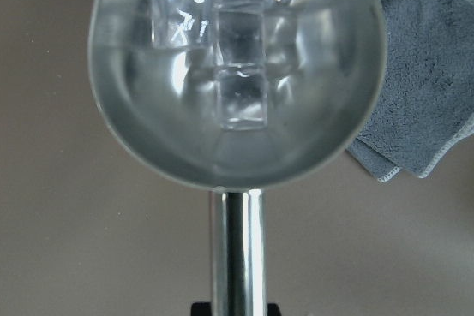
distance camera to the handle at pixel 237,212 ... 8 centimetres
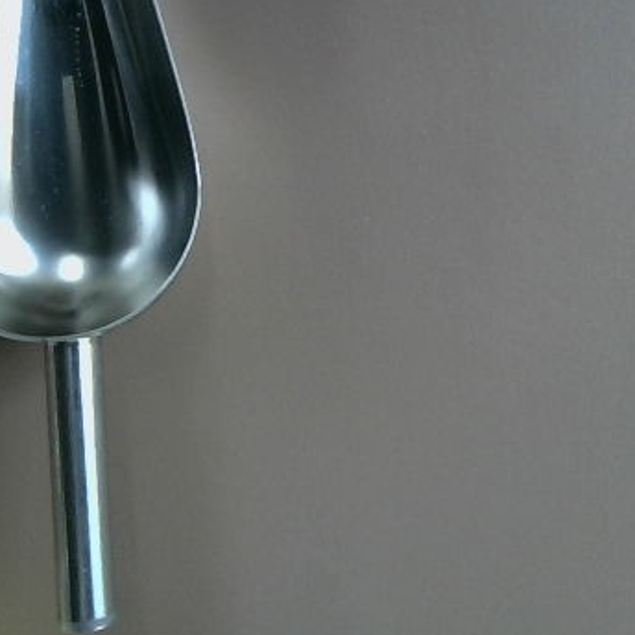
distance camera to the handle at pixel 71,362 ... 30 centimetres
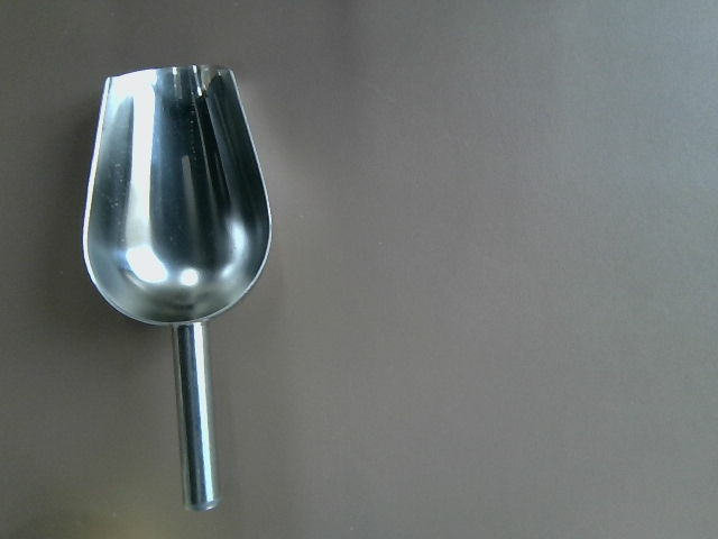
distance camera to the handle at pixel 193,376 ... 28 centimetres
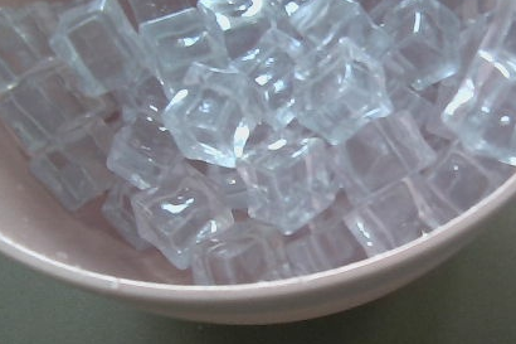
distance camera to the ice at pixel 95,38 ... 21 centimetres
